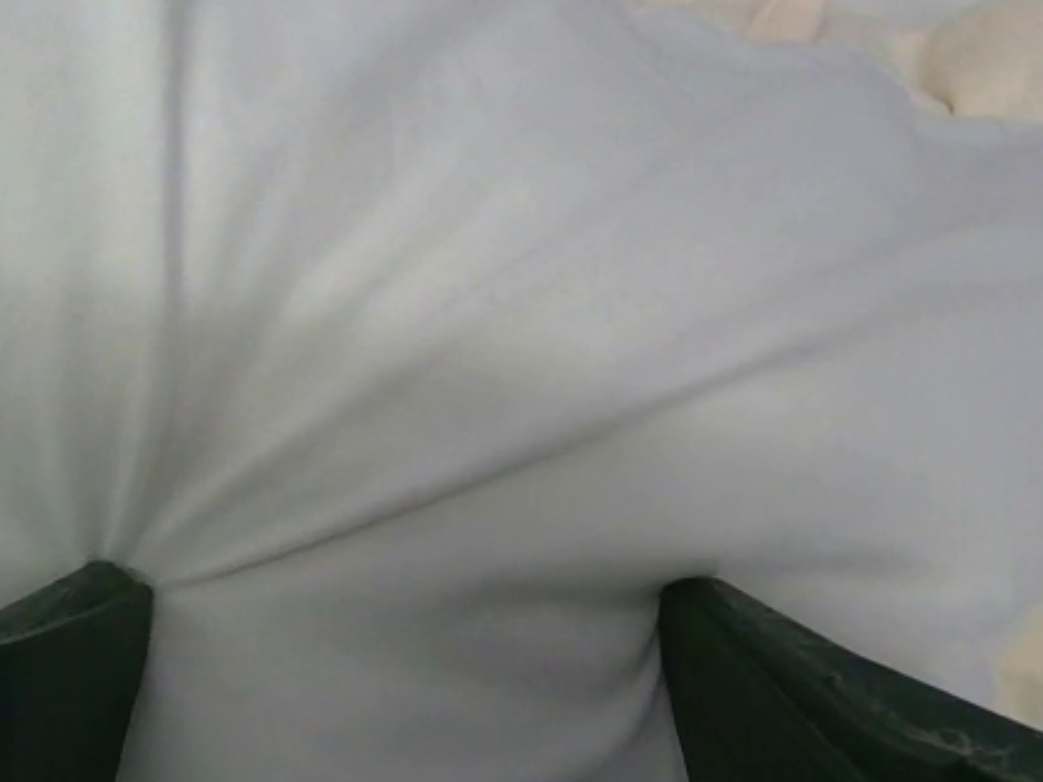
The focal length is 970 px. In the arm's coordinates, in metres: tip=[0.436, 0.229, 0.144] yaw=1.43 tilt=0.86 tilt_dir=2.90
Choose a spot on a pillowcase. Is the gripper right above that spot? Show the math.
Pillowcase: pixel (370, 256)
Where the gripper would land: (395, 593)
Offset right in the image: about -0.005 m
Offset up in the image: about 0.048 m
Image right, in the arm's axes = (cos(yaw), sin(yaw)) = (cos(1.43), sin(1.43)) = (0.140, 0.990)
Image up, in the arm's axes = (-sin(yaw), cos(yaw)) = (-0.990, 0.140)
Move = offset right * image right + offset up * image up = -0.005 * (0.140, 0.990) + 0.048 * (-0.990, 0.140) = (-0.048, 0.002) m
Target = tip + move = (0.436, 0.229) + (-0.048, 0.002) = (0.388, 0.231) m
Length of the move = sqrt((-0.048)^2 + 0.002^2) = 0.048 m
Lined up (within 0.02 m)? 0.048 >= 0.02, so no
